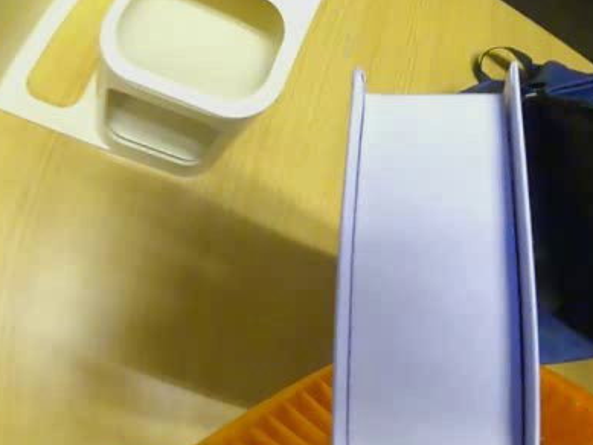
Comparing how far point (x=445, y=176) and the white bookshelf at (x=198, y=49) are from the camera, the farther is the white bookshelf at (x=198, y=49).
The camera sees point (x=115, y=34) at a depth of 0.23 m.
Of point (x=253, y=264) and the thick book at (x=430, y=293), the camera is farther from point (x=253, y=264).
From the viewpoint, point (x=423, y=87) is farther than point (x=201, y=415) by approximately 0.14 m.
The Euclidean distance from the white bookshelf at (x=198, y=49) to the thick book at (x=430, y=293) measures 0.23 m.
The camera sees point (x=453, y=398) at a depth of 0.09 m.
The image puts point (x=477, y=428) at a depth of 0.08 m.
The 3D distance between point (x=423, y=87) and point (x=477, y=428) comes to 0.48 m.
